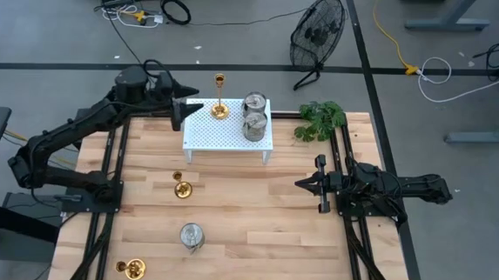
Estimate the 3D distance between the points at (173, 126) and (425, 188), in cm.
78.2
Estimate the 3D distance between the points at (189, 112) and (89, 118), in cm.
25.8
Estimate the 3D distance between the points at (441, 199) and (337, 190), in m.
0.383
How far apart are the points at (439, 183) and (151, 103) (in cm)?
89.4
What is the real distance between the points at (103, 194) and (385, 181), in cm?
90.6
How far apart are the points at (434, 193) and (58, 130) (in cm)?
110.4
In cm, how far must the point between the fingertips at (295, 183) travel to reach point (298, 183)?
1.0
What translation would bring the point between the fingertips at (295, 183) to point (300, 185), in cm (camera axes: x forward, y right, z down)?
-0.9, 1.1, 0.7
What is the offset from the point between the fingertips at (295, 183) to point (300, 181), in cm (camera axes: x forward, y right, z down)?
-0.6, 1.5, -0.6
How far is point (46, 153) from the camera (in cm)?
66.0
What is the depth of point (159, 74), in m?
0.725
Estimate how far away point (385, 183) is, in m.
0.848
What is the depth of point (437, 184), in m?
0.851
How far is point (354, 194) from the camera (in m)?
0.918
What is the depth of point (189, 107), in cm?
76.4
